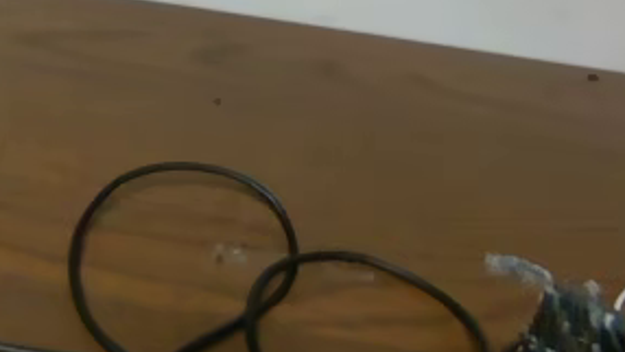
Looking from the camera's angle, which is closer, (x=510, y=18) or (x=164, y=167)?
(x=164, y=167)

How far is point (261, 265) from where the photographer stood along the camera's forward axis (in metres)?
0.36

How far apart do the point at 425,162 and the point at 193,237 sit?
17.8cm

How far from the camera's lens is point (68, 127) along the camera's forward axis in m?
0.41

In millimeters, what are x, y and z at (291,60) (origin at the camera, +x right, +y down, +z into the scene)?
(-17, -90, 557)

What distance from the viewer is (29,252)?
32.4 cm

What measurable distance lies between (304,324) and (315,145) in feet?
0.50

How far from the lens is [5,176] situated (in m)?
0.36

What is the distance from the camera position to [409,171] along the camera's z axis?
467 millimetres

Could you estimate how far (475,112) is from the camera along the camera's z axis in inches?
21.83

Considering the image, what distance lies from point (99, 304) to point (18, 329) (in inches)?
1.49

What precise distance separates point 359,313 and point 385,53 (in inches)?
12.08

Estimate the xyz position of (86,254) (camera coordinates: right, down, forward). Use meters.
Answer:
(-0.108, 0.039, 0.333)

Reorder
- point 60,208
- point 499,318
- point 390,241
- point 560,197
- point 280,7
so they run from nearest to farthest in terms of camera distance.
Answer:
point 60,208
point 499,318
point 390,241
point 560,197
point 280,7

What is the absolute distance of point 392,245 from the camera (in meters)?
0.40

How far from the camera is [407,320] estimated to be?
35.9 centimetres

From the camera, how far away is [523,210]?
0.46m

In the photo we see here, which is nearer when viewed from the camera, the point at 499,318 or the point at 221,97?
the point at 499,318

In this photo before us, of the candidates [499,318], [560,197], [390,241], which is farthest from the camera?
[560,197]

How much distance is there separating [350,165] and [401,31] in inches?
8.55

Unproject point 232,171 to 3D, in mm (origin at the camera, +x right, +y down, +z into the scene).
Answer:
(-47, -3, 416)

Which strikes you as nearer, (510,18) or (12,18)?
(12,18)

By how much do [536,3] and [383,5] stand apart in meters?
0.13
